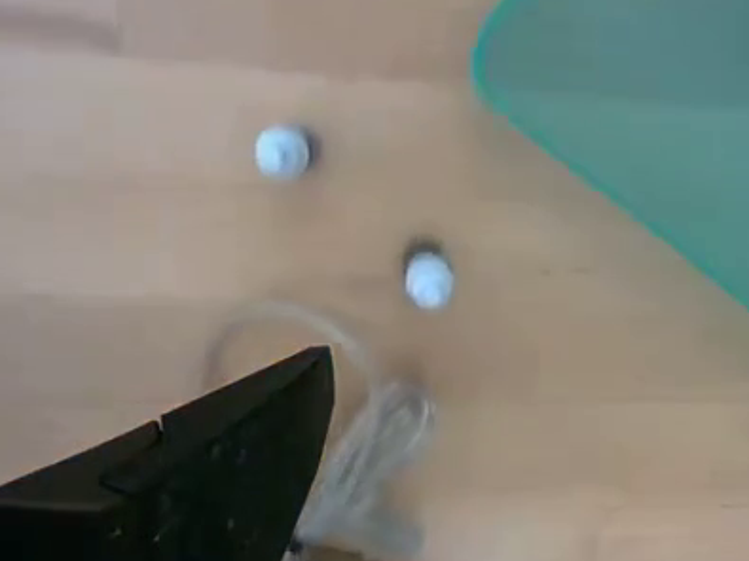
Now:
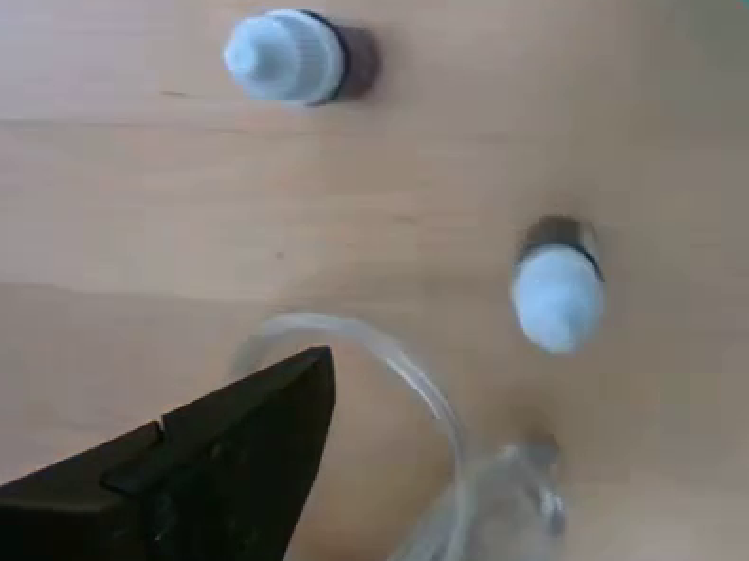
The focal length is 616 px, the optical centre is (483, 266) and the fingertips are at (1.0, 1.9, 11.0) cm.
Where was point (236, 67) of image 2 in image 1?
[266, 161]
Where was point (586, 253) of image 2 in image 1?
[442, 260]
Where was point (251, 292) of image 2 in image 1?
[224, 293]
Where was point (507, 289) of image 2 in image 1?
[397, 282]
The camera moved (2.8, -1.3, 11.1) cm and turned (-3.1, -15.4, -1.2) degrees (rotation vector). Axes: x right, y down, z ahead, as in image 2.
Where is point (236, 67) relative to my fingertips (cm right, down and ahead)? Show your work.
In image 1: (266, 161)
Lens distortion: small
With the camera's turn undone = (266, 161) rotated by (3.1, 15.4, 1.2) degrees = (441, 130)
Disparity in x = 441 − 236 = 205 px
Pixels from centre = 441 − 483 = -42 px
Depth = (focal length × move right − pixels from centre × move ahead) / disparity = (616 × 2.8 − (-42) × 11.1) / 205 = (1724.8 − (-466.2)) / 205 = 2191 / 205 = 10.7 cm
Right of the camera = (x − centre x) × depth / focal length = (236 − 483) × 10.7 / 616 = -4.3 cm
Down from the camera = (y − centre y) × depth / focal length = (67 − 266) × 10.7 / 616 = -3.5 cm
Offset = (right, down, depth) − fingertips = (-4.3, -3.5, 10.7) − (1.0, 1.9, 11.0) = (-5.3, -5.4, -0.3) cm
Would the fingertips close on that exact spot? no
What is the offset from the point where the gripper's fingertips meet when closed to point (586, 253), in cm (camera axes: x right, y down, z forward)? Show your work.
In image 1: (442, 260)
Lens distortion: small
With the camera's turn undone = (442, 260) rotated by (3.1, 15.4, 1.2) degrees = (610, 227)
Disparity in y = 227 − 253 = -26 px
Pixels from centre = 227 − 266 = -39 px
Depth = (focal length × move down − pixels from centre × move ahead) / disparity = (616 × (-1.3) − (-39) × 11.1) / (-26) = (-800.8 − (-432.9)) / (-26) = -367.9 / (-26) = 14.1 cm
Right of the camera = (x − centre x) × depth / focal length = (586 − 483) × 14.1 / 616 = 2.4 cm
Down from the camera = (y − centre y) × depth / focal length = (253 − 266) × 14.1 / 616 = -0.3 cm
Offset = (right, down, depth) − fingertips = (2.4, -0.3, 14.1) − (1.0, 1.9, 11.0) = (1.4, -2.2, 3.1) cm
Would the fingertips close on that exact spot? no
